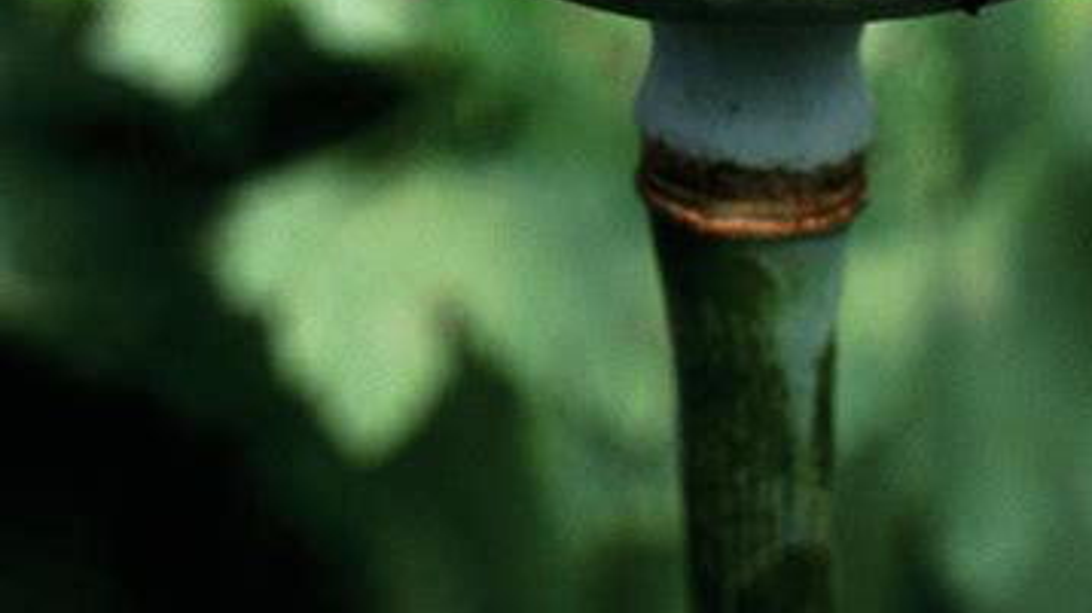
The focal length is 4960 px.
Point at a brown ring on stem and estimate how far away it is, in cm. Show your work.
Pixel: (748, 196)
Endpoints: (635, 181), (861, 205)
Apparent span = √((861 − 635)² + (205 − 181)²) = 227 px
Actual span ≈ 1.2 cm
Distance = focal length × actual span ÷ apparent span = 4960 × 1.2 ÷ 227 = 26.2 cm
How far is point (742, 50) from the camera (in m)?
0.26
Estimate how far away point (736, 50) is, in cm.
25.5
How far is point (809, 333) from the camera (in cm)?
26.3
